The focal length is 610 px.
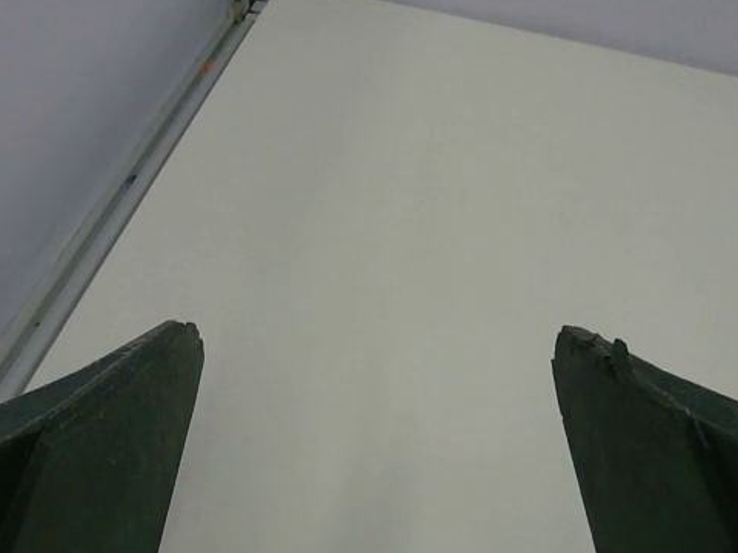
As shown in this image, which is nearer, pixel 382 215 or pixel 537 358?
pixel 537 358

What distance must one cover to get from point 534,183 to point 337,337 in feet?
0.78

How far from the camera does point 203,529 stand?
34.6cm

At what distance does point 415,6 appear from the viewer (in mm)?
699

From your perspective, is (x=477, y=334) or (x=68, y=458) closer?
(x=68, y=458)

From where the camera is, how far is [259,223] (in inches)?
18.93

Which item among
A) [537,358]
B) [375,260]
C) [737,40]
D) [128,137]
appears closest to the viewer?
[537,358]

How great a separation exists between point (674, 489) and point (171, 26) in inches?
24.57

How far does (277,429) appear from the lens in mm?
383

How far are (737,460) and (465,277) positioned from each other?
0.39 metres

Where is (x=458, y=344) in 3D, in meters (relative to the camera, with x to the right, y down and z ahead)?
(0.064, 0.049, 0.429)

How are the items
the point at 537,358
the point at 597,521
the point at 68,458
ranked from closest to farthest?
the point at 68,458, the point at 597,521, the point at 537,358

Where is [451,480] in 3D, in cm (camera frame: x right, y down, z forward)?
(5.1, 12.6, 37.3)

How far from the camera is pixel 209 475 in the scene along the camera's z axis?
36.3 cm

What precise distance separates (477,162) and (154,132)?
11.98 inches

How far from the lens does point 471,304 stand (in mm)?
451

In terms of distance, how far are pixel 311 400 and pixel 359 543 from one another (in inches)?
3.65

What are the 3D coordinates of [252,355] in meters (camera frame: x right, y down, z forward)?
(-0.078, 0.053, 0.411)

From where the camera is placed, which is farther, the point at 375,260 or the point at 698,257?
the point at 698,257

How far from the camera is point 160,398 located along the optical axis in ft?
0.41

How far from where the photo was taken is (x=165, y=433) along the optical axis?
126 mm

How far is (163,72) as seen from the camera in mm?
597

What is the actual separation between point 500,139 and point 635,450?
498 millimetres
